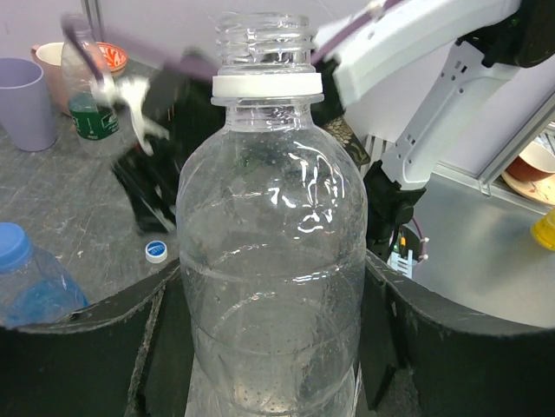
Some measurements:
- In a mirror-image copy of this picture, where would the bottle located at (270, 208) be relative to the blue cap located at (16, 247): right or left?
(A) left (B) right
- A
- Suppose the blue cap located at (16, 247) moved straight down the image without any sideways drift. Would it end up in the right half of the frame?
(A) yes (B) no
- B
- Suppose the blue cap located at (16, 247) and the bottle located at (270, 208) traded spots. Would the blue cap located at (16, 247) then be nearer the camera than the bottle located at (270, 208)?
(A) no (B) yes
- B
